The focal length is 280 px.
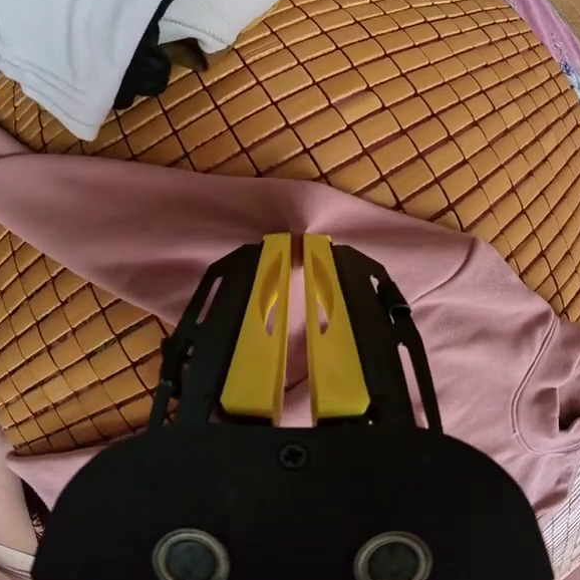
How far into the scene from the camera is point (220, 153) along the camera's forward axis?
20.5 centimetres

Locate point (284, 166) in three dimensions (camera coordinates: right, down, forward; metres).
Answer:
(-0.005, -0.097, 0.207)

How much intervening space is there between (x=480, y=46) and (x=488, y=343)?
0.332 metres

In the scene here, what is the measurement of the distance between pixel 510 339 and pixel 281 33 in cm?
36.4

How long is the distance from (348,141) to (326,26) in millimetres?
133

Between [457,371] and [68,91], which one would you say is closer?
[68,91]

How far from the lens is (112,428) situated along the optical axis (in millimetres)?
224

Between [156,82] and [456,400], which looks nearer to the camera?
[156,82]

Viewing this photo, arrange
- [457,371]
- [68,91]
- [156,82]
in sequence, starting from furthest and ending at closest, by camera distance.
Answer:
1. [457,371]
2. [156,82]
3. [68,91]

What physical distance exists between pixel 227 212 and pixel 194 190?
0.103 ft

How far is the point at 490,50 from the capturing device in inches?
7.80

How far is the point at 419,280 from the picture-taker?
0.203m

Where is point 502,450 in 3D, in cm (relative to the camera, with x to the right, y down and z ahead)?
(22.6, 18.8, 23.3)

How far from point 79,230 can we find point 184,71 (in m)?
0.168

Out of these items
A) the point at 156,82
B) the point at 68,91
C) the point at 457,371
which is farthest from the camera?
the point at 457,371

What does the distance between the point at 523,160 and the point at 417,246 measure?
17.9 cm

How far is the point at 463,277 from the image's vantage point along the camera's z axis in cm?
20.2

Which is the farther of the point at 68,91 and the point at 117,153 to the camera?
the point at 117,153

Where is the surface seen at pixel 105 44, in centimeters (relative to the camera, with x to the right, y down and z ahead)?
(-11.5, -14.0, 10.4)

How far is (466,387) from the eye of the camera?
225 millimetres

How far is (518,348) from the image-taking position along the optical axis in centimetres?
21.5

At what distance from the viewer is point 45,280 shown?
21.0 centimetres

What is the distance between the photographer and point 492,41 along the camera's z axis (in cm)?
19.7
